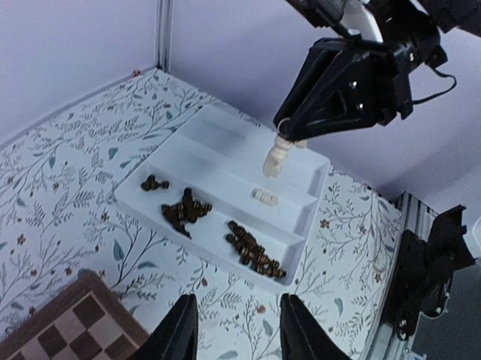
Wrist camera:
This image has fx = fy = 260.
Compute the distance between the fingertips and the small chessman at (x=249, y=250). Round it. 9 inches
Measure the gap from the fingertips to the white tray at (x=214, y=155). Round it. 13 inches
